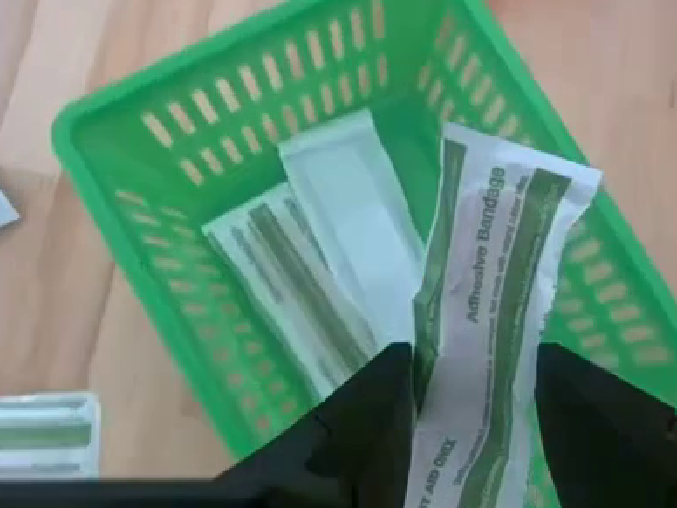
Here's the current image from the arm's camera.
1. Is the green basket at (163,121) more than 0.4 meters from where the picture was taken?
No
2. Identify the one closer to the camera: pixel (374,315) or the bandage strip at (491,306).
bandage strip at (491,306)
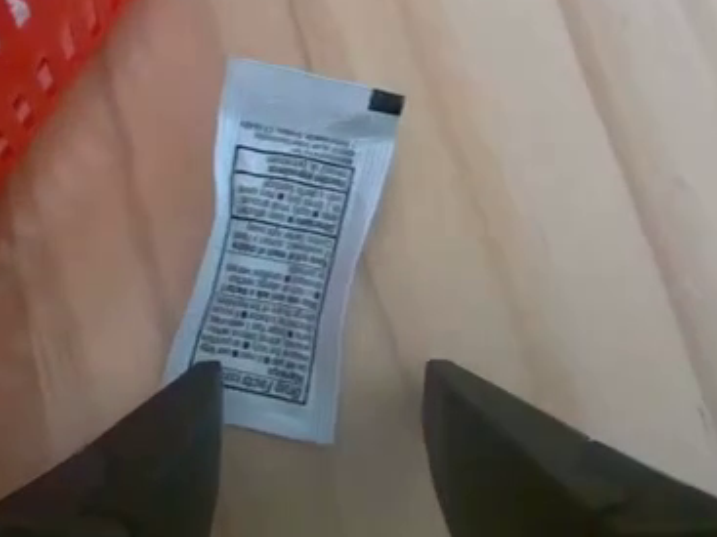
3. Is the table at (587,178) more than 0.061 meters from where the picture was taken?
Yes
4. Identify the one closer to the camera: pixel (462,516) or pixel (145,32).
pixel (462,516)
